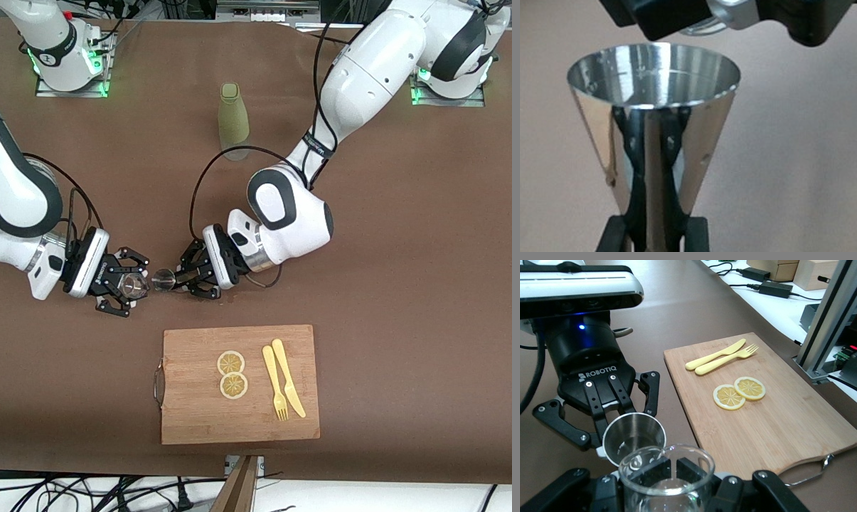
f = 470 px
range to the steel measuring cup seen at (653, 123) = 0.11 meters
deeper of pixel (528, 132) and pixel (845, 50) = pixel (845, 50)
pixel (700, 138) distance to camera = 0.11 meters
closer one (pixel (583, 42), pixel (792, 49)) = pixel (583, 42)
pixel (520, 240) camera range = 0.27 meters
